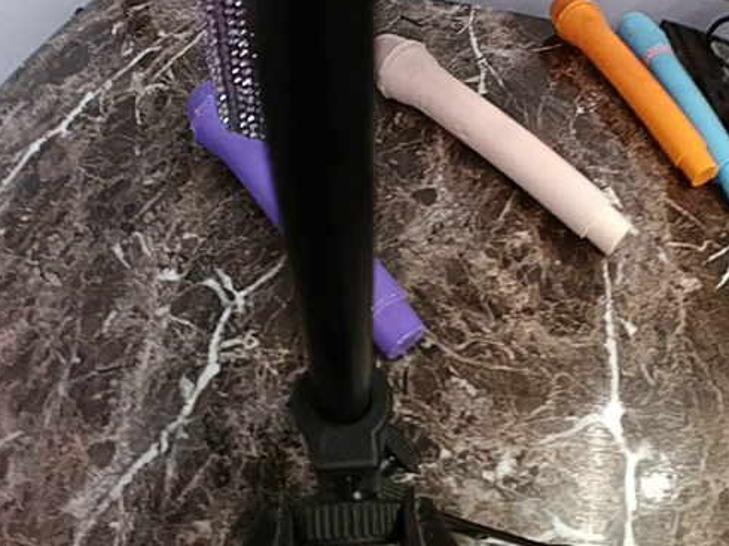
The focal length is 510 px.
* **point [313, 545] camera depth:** 8cm
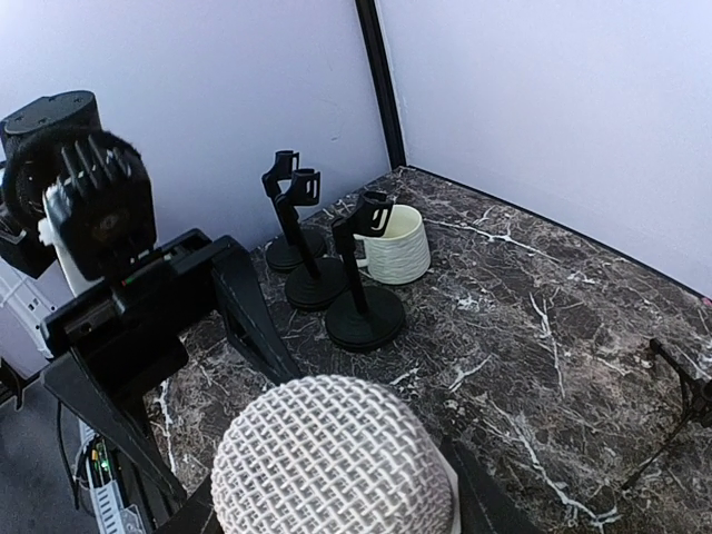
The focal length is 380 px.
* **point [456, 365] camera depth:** 44cm
